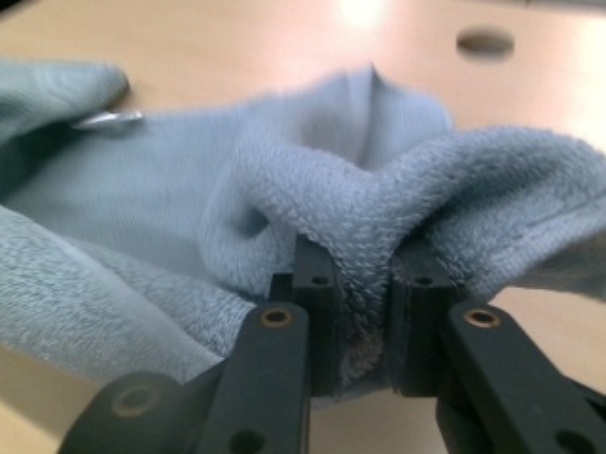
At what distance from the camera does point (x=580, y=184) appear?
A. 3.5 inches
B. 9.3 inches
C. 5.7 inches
A.
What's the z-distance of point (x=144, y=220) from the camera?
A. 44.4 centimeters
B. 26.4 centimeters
B.
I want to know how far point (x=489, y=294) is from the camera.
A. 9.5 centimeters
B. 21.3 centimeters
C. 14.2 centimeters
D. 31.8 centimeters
A.
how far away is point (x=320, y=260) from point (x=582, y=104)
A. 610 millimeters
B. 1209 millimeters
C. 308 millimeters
C.
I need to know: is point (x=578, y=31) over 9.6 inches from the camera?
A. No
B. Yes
B.
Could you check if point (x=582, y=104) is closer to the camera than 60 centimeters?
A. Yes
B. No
A.
